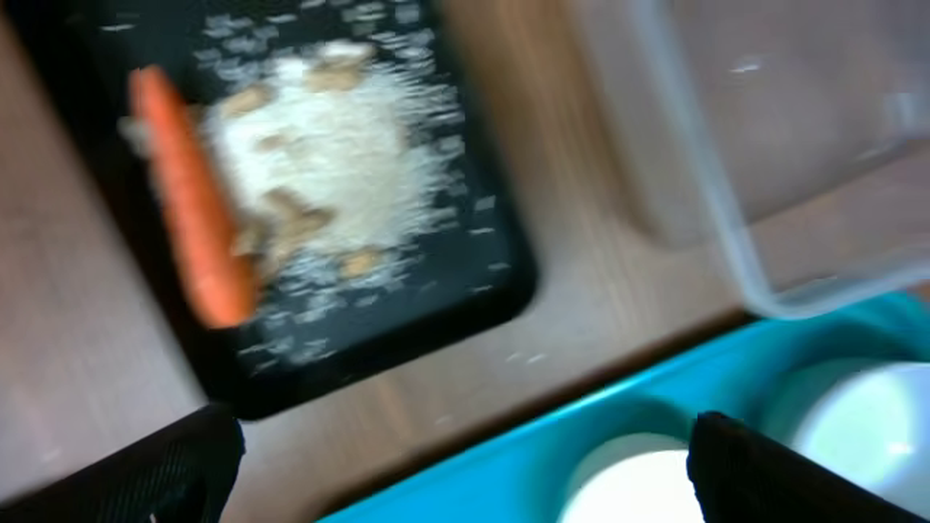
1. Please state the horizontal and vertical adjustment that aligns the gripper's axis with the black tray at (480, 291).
Right: 0.01 m; down: 0.06 m
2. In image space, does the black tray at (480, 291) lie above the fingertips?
Yes
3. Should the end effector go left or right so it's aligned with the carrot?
Left
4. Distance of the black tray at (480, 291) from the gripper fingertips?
~0.18 m
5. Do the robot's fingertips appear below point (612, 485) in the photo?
No
